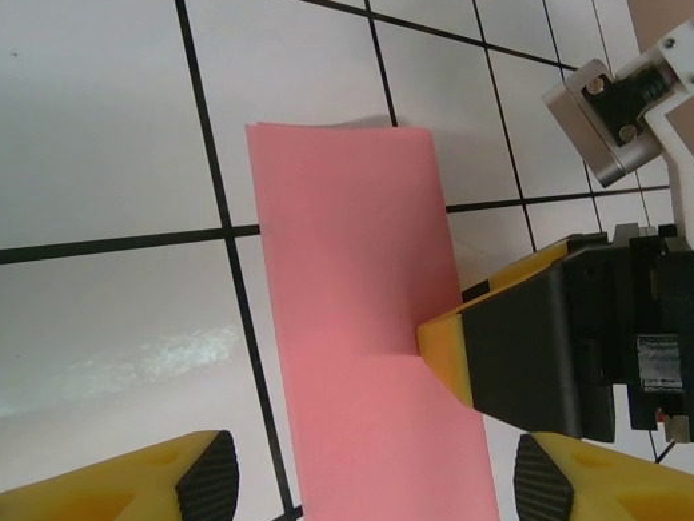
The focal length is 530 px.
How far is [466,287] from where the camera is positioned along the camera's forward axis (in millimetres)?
267

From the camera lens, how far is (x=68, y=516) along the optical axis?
0.233ft

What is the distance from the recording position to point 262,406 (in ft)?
0.598

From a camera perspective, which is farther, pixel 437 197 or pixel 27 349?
pixel 437 197

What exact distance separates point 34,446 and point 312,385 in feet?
0.295

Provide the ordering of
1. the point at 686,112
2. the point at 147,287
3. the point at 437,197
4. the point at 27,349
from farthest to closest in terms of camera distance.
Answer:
1. the point at 686,112
2. the point at 437,197
3. the point at 147,287
4. the point at 27,349

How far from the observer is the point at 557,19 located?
401mm

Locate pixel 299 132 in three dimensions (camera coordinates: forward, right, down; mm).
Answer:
(215, -19, -52)

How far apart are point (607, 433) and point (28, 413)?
6.76 inches

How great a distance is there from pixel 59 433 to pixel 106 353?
0.93 inches

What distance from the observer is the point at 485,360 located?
182 mm

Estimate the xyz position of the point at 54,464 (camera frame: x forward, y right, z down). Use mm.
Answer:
(141, -77, 54)

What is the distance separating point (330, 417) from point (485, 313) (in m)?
0.070

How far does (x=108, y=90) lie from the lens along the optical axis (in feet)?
0.553

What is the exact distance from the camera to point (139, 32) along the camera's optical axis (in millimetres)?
179

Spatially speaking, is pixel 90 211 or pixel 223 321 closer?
pixel 90 211

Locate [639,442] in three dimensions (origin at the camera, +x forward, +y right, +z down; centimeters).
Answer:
(35.9, 20.6, 12.8)

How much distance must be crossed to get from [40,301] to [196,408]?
0.180ft

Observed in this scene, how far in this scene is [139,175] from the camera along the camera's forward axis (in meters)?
0.170

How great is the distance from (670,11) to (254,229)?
57.4 centimetres

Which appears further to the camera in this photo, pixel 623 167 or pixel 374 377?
pixel 374 377

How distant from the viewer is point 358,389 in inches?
8.26

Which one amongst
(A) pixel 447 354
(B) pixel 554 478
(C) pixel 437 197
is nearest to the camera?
(B) pixel 554 478
